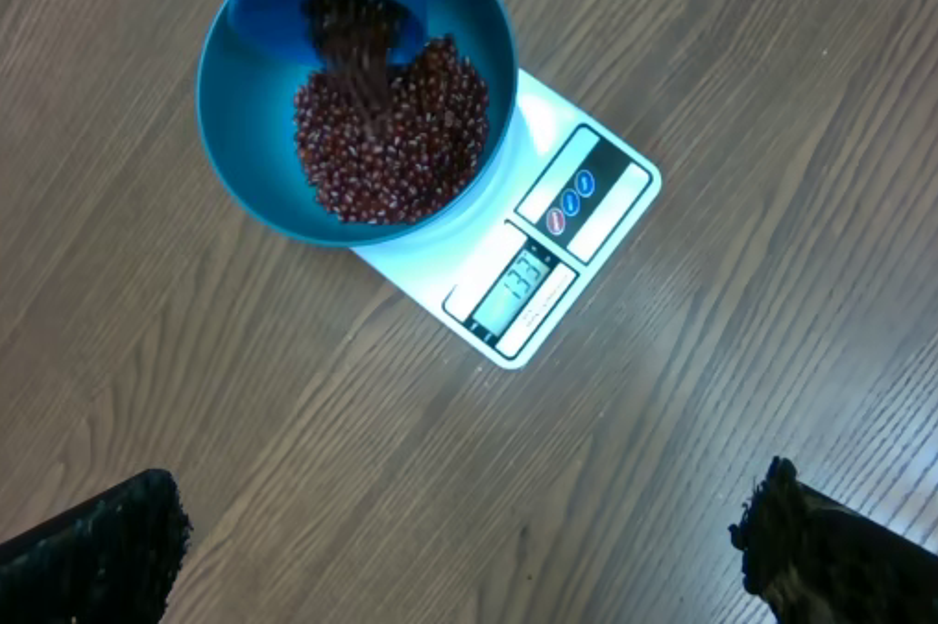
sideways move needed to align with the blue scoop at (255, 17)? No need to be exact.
left 0.10 m
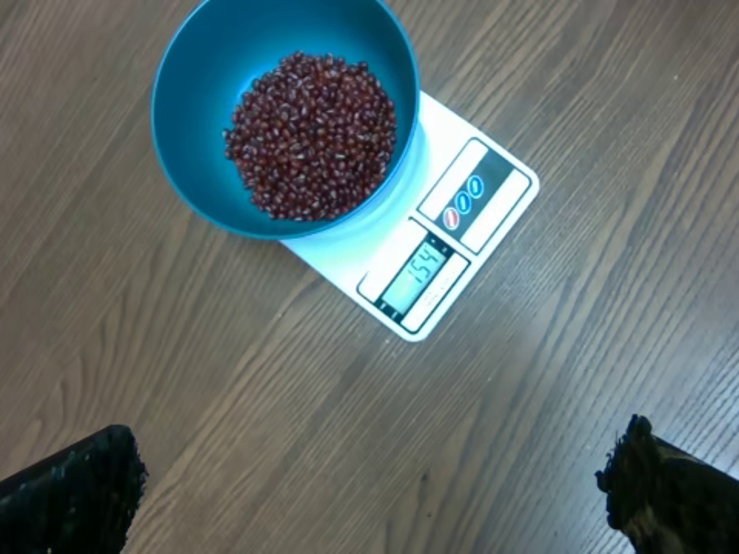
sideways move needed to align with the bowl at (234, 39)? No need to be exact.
left 0.10 m
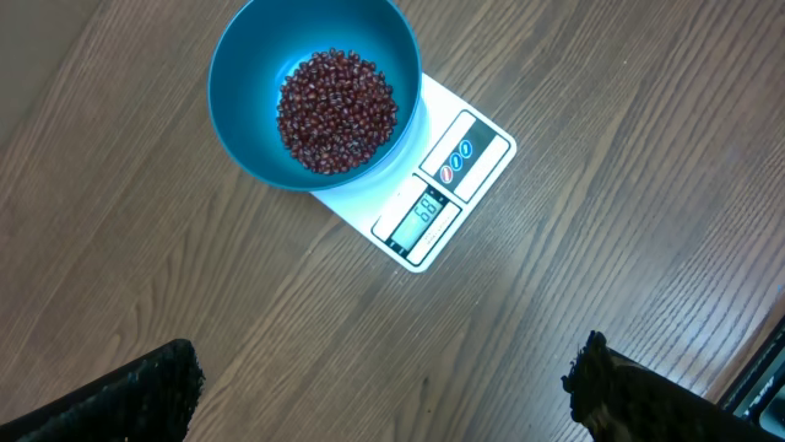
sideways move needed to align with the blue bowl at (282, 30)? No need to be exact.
left 0.09 m
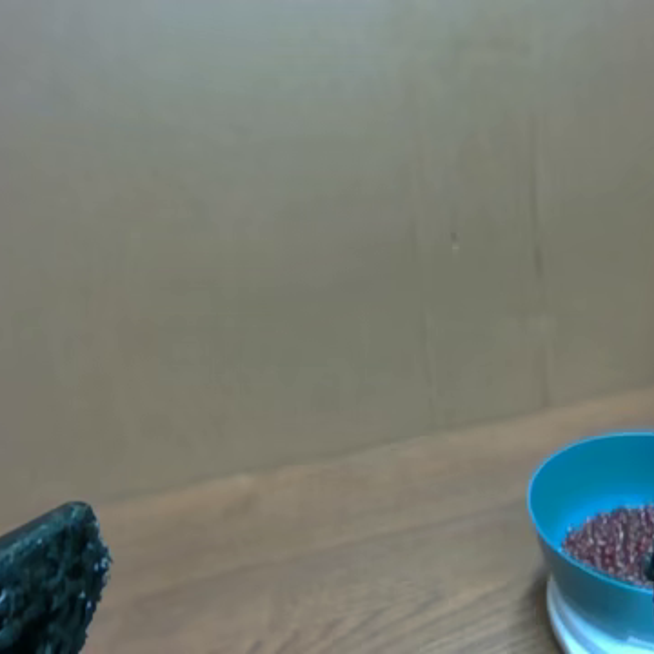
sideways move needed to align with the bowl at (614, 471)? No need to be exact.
right 0.18 m
